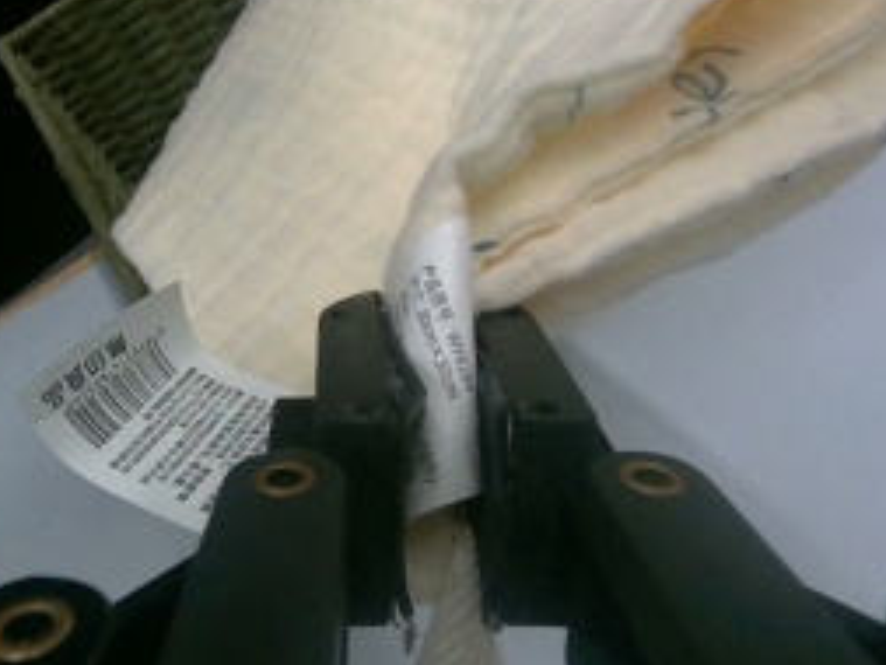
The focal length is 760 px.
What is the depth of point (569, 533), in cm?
7.4
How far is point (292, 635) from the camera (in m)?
0.053
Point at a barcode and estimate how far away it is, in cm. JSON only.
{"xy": [120, 397], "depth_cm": 12.9}
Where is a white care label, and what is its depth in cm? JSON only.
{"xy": [450, 351], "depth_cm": 9.0}
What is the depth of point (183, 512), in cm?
11.0
